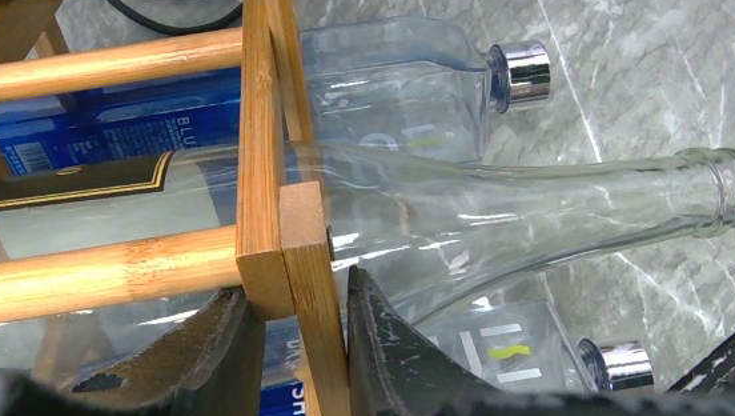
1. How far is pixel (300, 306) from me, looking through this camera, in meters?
Around 0.114 m.
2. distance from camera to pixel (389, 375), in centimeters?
Around 8.0 cm.
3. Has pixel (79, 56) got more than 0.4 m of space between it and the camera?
no
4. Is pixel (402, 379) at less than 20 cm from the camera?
yes
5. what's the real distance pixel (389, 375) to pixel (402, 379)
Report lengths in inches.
Estimated: 0.1 in.
